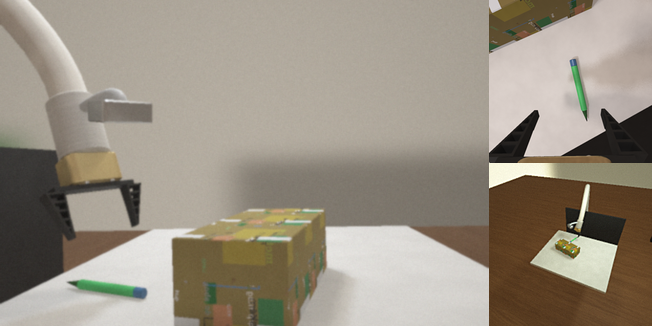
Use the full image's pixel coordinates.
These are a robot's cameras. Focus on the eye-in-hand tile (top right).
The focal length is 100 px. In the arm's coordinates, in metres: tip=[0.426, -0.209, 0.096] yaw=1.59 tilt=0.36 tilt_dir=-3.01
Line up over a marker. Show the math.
Marker: pixel (579, 86)
Where the gripper would land: (573, 97)
Offset right in the image ≈ 0.012 m
Offset up in the image ≈ 0.023 m
Image right, in the arm's axes = (cos(yaw), sin(yaw)) = (cos(1.59), sin(1.59)) = (-0.019, 1.000)
Image up, in the arm's axes = (-sin(yaw), cos(yaw)) = (-1.000, -0.019)
Move = offset right * image right + offset up * image up = 0.012 * (-0.019, 1.000) + 0.023 * (-1.000, -0.019) = (-0.023, 0.012) m
New position = tip + move = (0.426, -0.209) + (-0.023, 0.012) = (0.403, -0.197) m
Length of the move = sqrt((-0.023)^2 + 0.012^2) = 0.026 m
Lined up before the move (within 0.02 m)? 0.026 >= 0.02, so no
